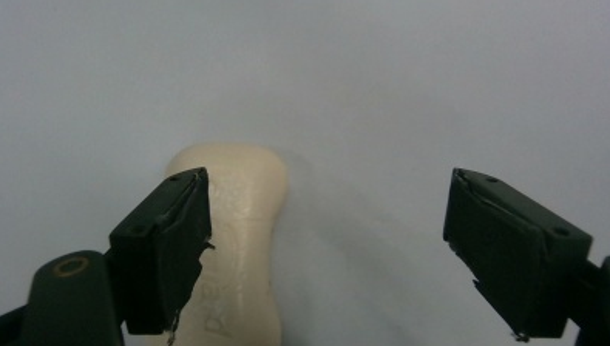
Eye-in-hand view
In this image, which is closer: the soap seen at (246, 209) or point (346, 340)?
The soap seen at (246, 209).
Is point (532, 308) nearer than 3 centimetres to the camera or not? Write 1 for yes and 0 for no.
0
In the actual world, point (346, 340) is how far from the soap seen at (246, 209)? Round it.
Estimated: 7 centimetres.
distance from point (237, 99) to point (519, 59)? Round it.
I'd say 15 centimetres.
